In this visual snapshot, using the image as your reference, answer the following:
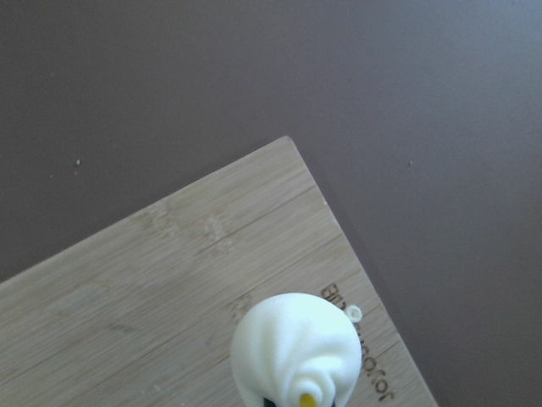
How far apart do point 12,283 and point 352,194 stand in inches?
7.43

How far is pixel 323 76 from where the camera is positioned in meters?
0.25

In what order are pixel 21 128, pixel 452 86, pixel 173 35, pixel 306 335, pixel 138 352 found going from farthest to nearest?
pixel 452 86, pixel 173 35, pixel 21 128, pixel 138 352, pixel 306 335

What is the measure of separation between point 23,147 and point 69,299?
0.09 m

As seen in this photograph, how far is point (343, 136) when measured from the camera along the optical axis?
9.88 inches

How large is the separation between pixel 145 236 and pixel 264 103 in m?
0.11

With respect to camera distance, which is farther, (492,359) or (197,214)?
(492,359)

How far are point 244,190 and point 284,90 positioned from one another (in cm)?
7.5

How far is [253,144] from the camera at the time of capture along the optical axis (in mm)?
237

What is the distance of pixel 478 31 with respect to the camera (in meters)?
0.28

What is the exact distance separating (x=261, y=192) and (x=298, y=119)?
59 mm

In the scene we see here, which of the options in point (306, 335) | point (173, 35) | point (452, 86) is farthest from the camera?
point (452, 86)

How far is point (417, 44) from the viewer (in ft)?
0.90

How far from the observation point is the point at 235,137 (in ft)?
0.77

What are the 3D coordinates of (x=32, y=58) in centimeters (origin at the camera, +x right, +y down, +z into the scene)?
(-13.3, -8.2, 21.8)

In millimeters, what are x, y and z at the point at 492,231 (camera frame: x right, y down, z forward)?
(148, 17, 263)

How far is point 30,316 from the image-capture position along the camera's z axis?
0.608 feet

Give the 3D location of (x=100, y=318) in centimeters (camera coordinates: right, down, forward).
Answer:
(-8.3, 5.4, 19.0)

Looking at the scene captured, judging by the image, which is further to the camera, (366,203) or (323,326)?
(366,203)

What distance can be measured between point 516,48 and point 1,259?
36.1cm

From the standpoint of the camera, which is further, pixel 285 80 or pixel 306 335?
pixel 285 80

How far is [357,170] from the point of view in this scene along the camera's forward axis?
0.818 ft

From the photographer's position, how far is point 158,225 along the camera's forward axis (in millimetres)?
203
